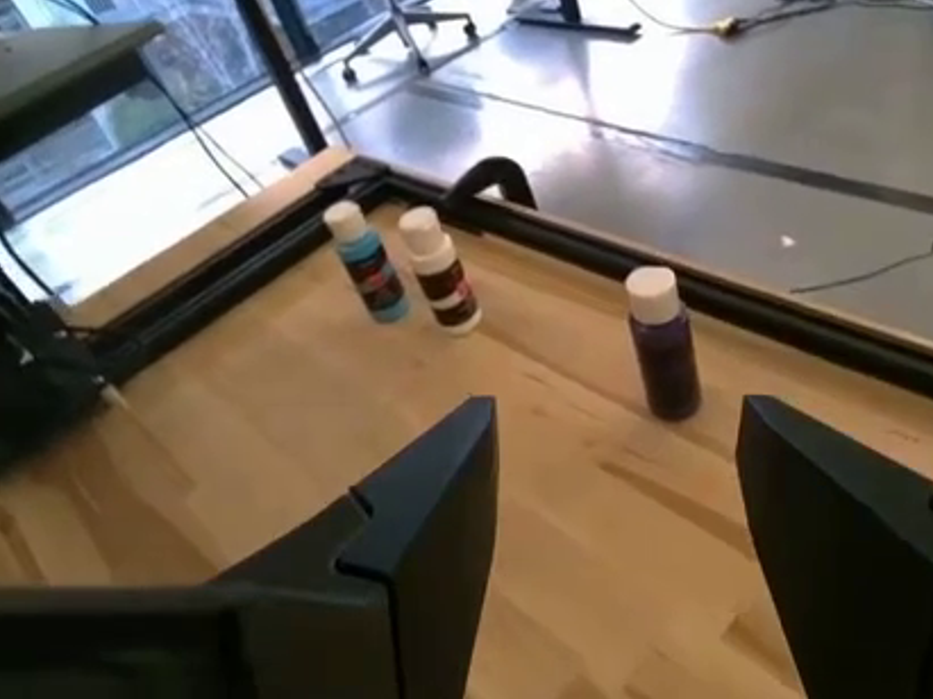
Query: Is the purple bottle at 659,316 further left than the gripper is? True or false?
Result: false
Query: The white bottle at 436,264, relative to the gripper: left side or right side?
Result: left
Query: Does the TCP fall short of the purple bottle at 659,316 after 600 mm along its heading? True or false?
Result: false
Query: How far away along the pointing direction is the white bottle at 436,264 from the gripper fingertips?
Result: 399 mm
